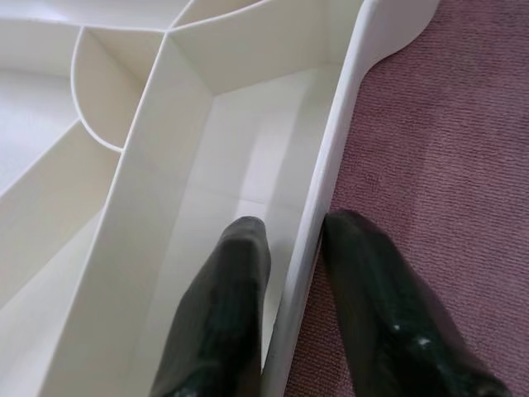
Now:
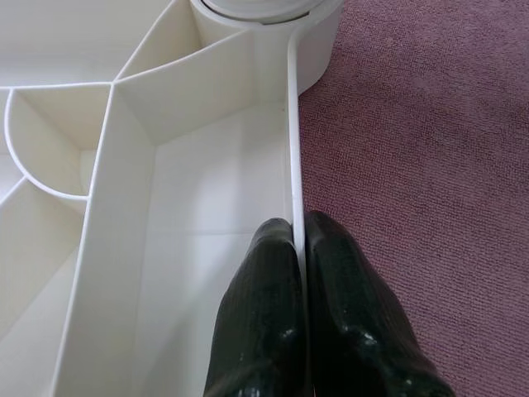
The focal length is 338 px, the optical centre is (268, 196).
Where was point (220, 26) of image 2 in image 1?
out of view
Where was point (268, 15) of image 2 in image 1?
out of view
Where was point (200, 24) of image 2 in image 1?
out of view
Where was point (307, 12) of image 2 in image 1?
out of view
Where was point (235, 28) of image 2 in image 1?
out of view
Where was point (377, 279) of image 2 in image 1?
on the gripper
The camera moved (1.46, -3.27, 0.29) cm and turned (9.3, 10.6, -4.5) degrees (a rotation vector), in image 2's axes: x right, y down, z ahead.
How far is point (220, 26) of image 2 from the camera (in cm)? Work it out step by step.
Same point in image 1: out of view, so can't triangulate
Depth ≈ 13.8 cm
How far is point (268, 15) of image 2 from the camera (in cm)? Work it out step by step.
Same point in image 1: out of view, so can't triangulate
Depth ≈ 12.9 cm
